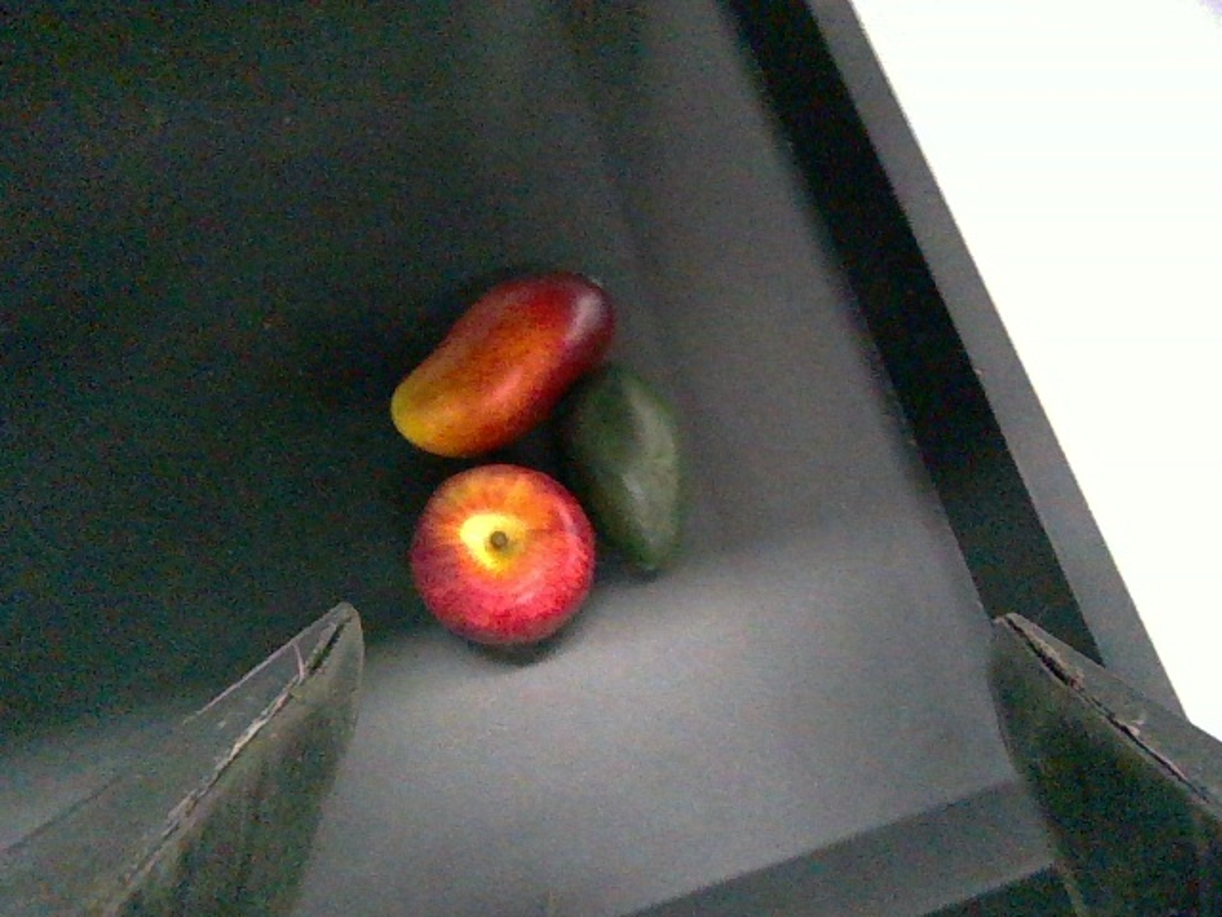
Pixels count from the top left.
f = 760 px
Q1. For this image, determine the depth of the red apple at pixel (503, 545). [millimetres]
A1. 287 millimetres.

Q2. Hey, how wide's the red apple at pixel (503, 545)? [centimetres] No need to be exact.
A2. 7 centimetres.

